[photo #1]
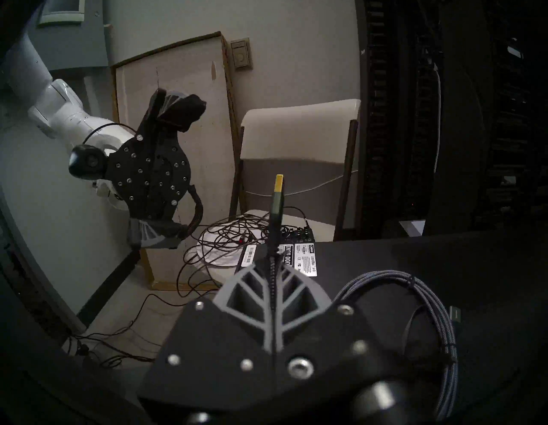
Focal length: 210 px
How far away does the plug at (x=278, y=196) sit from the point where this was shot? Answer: 11.9 cm
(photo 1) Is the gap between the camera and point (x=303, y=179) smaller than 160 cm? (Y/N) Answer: Y
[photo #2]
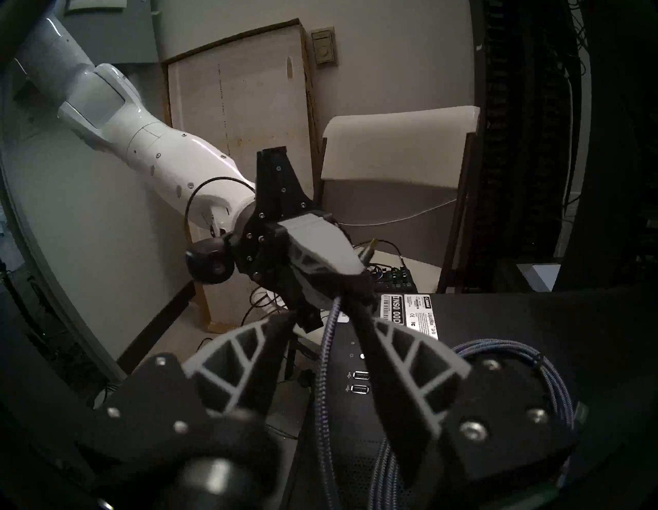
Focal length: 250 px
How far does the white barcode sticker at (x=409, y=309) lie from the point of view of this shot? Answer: 28.3 cm
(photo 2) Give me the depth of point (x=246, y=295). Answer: 116.2 cm
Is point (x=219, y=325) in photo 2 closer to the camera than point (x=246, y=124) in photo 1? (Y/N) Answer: N
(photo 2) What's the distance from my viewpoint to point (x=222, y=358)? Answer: 8.1 cm
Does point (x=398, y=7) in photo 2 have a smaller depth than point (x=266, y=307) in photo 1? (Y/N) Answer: N
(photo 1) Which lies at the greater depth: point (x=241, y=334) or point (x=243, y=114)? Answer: Point (x=243, y=114)
